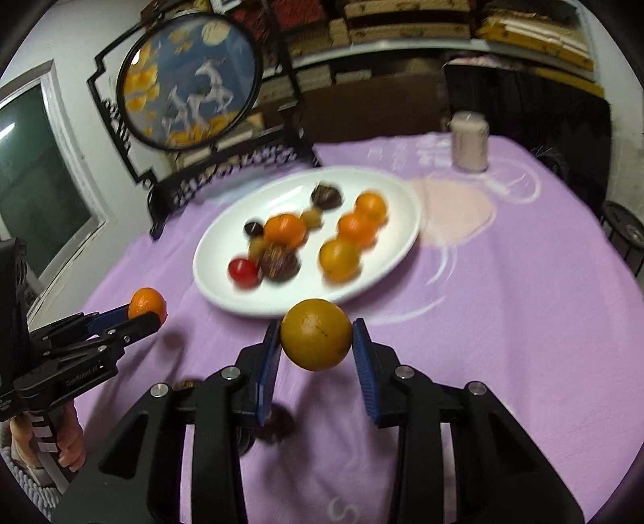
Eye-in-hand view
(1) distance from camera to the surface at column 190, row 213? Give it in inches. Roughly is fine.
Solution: Looks like 18 in.
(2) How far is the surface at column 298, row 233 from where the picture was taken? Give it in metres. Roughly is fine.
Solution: The surface at column 298, row 233 sits about 0.26 m away.
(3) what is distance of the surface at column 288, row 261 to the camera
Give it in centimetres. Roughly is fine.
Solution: Roughly 23 cm.
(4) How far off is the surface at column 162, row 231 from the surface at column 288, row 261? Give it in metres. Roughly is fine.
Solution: About 0.41 m apart.
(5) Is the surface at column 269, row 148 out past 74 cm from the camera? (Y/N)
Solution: N
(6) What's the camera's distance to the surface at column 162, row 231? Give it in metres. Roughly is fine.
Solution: Its depth is about 0.47 m.
